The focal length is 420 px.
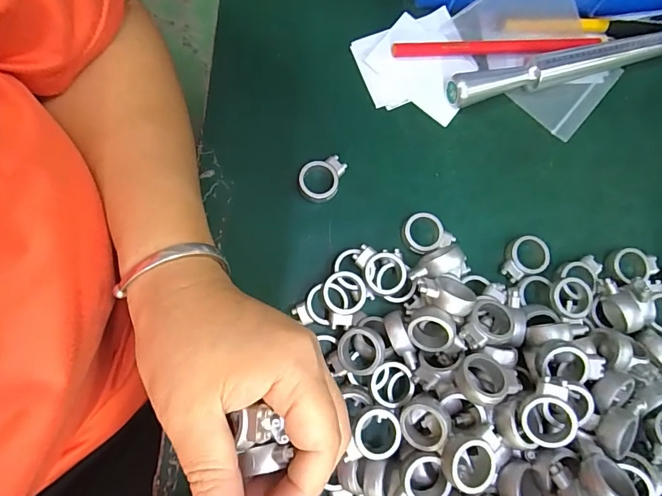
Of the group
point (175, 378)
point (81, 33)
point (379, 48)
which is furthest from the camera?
point (379, 48)

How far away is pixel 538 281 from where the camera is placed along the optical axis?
269 millimetres

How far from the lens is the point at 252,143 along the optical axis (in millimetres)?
283

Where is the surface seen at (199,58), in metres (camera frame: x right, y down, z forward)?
(-0.350, -0.505, 1.116)

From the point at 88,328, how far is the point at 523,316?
0.238 m

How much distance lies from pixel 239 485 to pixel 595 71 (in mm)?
344

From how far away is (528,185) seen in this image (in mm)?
294

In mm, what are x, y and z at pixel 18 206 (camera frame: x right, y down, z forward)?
(-110, -15, 148)

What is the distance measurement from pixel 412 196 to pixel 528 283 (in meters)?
0.093

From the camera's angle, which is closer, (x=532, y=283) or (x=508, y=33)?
(x=532, y=283)

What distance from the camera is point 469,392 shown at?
0.712ft

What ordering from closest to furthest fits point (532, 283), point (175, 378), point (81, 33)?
point (175, 378) < point (81, 33) < point (532, 283)

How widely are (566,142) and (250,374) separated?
27.3 cm

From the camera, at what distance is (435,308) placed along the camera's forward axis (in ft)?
0.765

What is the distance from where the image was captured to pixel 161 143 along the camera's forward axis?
220 millimetres

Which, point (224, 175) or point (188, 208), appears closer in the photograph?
point (188, 208)

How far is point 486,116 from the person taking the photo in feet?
0.977

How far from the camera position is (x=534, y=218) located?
0.290 meters

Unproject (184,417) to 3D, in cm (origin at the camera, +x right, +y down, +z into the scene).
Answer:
(-5.6, 6.5, 16.0)

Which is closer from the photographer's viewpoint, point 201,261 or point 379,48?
point 201,261

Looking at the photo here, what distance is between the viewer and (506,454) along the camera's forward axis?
22.2cm

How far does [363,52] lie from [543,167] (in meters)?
0.152
